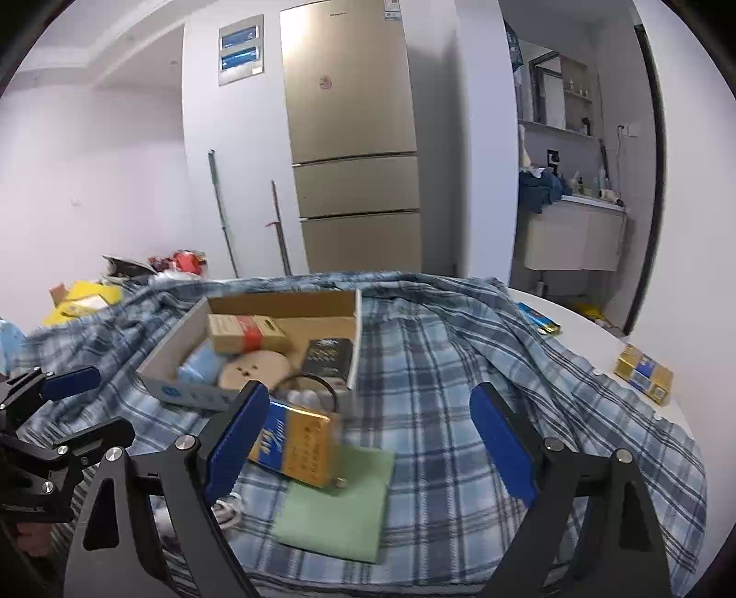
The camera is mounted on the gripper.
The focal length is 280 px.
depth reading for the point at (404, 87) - 885 millimetres
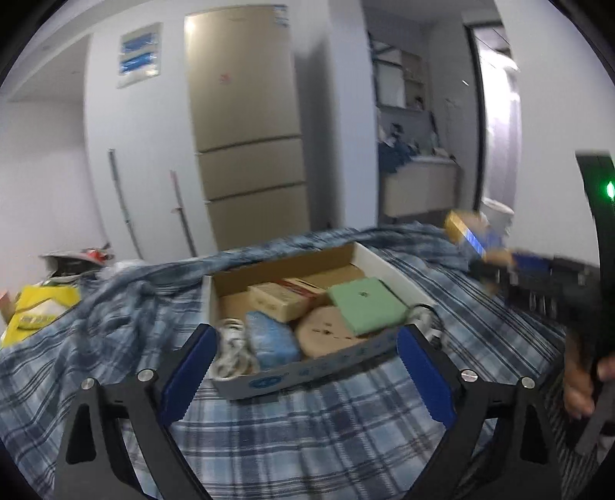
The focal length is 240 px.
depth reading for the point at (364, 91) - 1100 millimetres
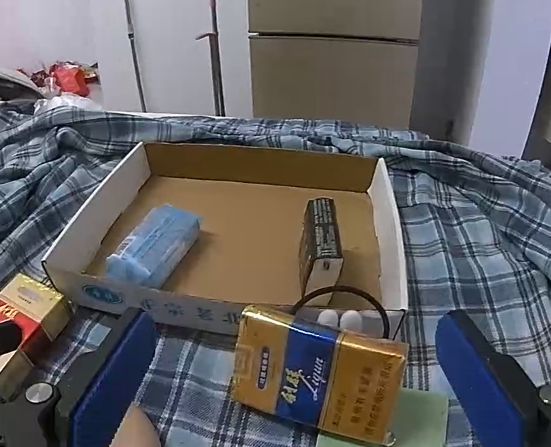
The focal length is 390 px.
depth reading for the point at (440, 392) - 207 millimetres
